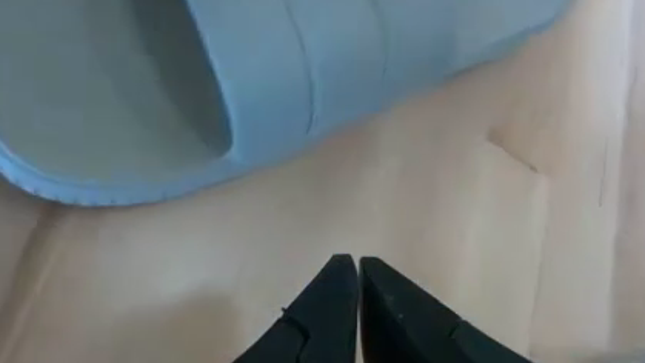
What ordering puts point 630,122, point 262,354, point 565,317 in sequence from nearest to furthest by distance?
point 262,354 < point 565,317 < point 630,122

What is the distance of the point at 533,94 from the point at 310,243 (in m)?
0.17

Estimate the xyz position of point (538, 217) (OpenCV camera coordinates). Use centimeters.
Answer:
(11.3, 1.9, 26.4)

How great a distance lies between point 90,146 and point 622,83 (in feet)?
1.02

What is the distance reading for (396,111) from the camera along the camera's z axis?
24.3 cm

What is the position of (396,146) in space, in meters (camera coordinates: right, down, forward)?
(0.034, -0.016, 0.236)

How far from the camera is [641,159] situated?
30.1cm

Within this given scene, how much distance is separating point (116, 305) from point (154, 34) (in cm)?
9.3

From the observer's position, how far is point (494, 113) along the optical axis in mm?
274

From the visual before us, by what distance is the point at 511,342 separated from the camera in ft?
0.76

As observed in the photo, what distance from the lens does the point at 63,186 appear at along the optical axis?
0.496 ft

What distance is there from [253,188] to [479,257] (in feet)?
0.38

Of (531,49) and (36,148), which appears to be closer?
(36,148)

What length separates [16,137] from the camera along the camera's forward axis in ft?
0.48

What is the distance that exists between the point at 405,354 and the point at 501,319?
0.18 meters

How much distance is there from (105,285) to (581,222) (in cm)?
23.8

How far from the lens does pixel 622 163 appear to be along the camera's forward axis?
293 mm

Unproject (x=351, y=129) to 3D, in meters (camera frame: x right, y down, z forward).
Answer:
(0.013, -0.023, 0.227)

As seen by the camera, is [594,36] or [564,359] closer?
[564,359]

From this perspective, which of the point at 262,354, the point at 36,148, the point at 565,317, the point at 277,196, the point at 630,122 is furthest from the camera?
the point at 630,122

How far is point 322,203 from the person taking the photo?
208 millimetres

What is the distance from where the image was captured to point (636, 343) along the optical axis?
0.850ft

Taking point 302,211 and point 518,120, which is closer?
point 302,211
